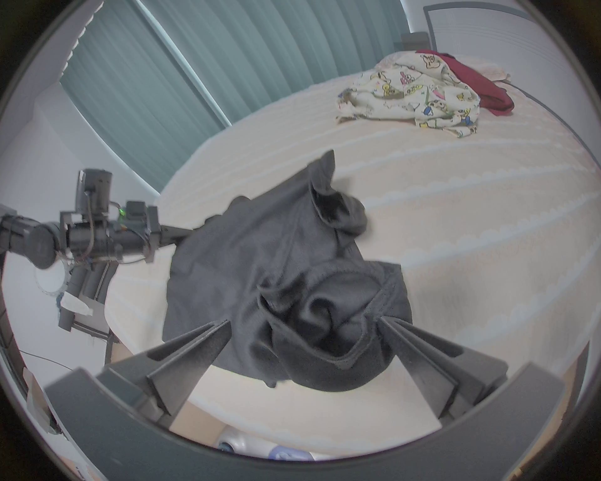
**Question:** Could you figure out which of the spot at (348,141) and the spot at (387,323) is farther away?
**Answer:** The spot at (348,141), by depth.

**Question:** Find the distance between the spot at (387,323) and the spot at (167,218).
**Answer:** ~666 mm

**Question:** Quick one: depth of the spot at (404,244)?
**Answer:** Approximately 136 mm.

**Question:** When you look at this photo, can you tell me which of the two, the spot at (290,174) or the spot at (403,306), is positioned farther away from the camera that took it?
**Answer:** Farther: the spot at (290,174)

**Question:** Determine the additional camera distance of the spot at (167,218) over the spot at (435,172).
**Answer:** Just about 317 mm.

